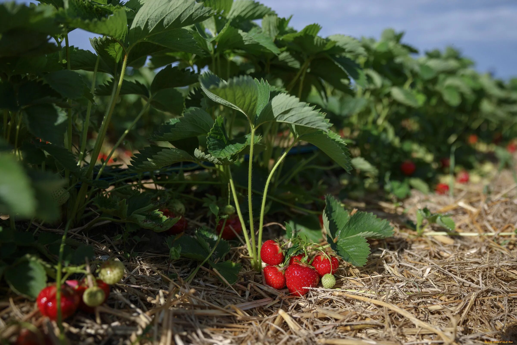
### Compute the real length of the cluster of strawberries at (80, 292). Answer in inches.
Around 3.0 inches.

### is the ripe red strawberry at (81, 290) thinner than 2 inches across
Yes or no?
Yes.

